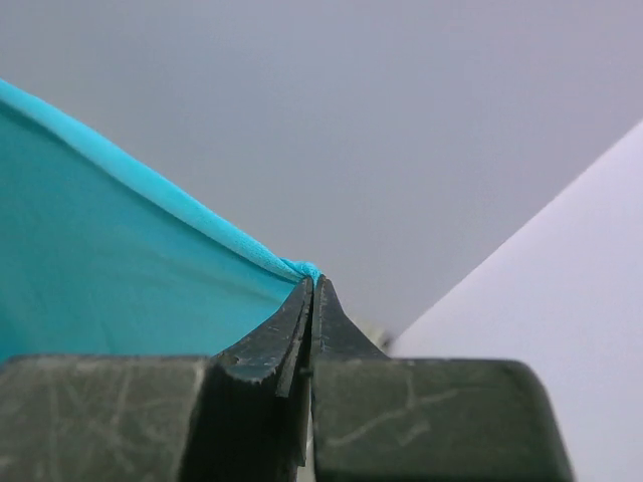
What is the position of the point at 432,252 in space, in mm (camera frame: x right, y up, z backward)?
(171, -23, -656)

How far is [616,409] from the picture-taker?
0.34m

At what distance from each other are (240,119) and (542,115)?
0.40 meters

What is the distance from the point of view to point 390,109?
0.52 metres

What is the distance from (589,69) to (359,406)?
0.54 meters

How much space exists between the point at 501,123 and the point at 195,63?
41.4cm

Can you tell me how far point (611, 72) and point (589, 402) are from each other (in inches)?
14.00

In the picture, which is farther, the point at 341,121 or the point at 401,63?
the point at 341,121

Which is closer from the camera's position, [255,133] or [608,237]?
[608,237]

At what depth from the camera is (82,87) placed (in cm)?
59.5

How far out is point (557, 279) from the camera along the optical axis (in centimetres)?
47.0

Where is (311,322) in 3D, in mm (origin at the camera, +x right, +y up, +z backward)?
(-4, -22, -101)

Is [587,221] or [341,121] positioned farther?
[341,121]

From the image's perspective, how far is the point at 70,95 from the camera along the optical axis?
1.995 ft

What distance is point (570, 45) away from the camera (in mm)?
432

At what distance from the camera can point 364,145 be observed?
1.840 feet

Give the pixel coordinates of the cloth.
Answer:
[122, 271]

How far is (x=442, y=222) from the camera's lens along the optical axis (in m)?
0.61
